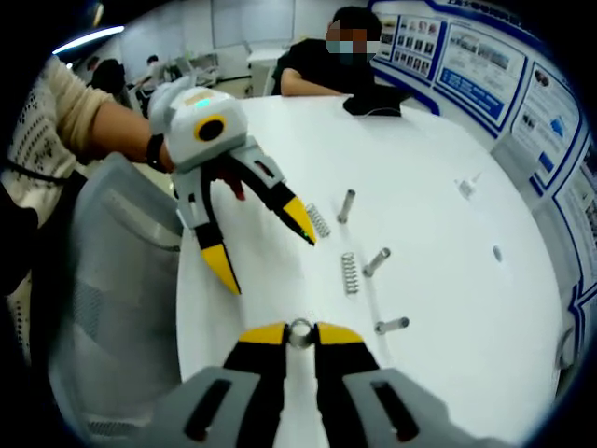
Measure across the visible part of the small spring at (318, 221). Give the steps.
True size: about 5.2 cm
Opposite edges: (308, 204), (326, 235)
Size in the image = sqrt((326 - 308)^2 + (235 - 204)^2) = 36 px
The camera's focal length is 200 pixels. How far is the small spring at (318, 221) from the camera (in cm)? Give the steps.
Depth = focal length * true size / size in the image = 200 * 5.2 / 36 = 28.9 cm
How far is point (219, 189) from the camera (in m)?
0.31
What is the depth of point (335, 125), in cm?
45.0
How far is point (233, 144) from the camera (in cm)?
16.9
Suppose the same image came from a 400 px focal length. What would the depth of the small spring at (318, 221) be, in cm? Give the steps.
Depth = focal length * true size / size in the image = 400 * 5.2 / 36 = 57.8 cm
